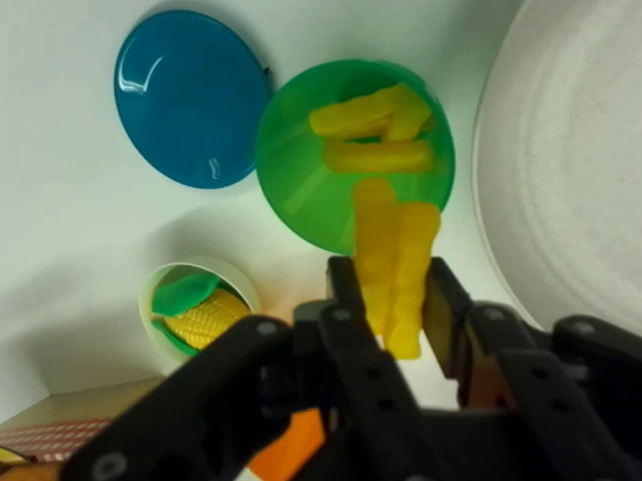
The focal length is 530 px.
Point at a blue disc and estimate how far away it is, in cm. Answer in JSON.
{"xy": [191, 102], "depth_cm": 28.5}
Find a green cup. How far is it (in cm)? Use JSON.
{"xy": [291, 158], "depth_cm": 22.4}
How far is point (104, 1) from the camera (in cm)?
28.1
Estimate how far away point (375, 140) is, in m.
0.236
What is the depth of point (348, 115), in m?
0.230
